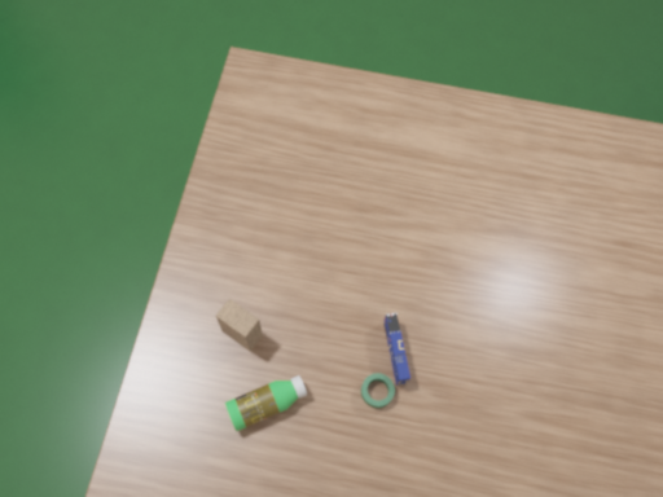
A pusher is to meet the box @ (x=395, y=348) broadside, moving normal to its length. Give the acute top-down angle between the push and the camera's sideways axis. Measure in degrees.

~14 degrees

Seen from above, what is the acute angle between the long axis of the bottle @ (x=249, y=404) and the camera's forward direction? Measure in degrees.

~61 degrees

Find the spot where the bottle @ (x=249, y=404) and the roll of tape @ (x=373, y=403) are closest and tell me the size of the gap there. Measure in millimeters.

~80mm

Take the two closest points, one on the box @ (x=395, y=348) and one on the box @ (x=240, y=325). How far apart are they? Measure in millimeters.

~185mm

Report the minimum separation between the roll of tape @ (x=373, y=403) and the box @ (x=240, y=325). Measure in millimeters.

~167mm

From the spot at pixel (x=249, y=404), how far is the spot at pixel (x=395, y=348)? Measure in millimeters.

~224mm

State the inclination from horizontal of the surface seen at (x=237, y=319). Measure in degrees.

~1 degree

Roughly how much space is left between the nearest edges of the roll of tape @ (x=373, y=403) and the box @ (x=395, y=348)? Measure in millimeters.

~6mm

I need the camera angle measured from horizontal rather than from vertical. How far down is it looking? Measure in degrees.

~66 degrees

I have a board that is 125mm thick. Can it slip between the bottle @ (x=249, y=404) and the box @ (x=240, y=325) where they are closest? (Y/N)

N

